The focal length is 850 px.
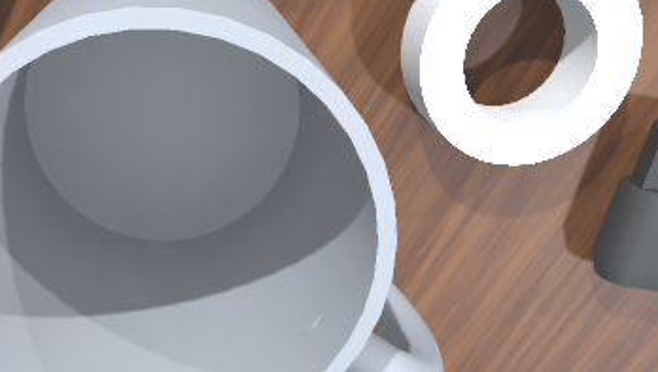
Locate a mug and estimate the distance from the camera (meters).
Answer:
(161,219), 0.227 meters

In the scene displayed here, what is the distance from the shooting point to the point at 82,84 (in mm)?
211

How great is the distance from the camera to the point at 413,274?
249mm

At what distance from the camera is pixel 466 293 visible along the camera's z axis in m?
0.254

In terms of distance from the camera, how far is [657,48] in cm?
23.9

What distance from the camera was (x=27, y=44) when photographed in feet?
0.385

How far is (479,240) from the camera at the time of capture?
0.817 feet
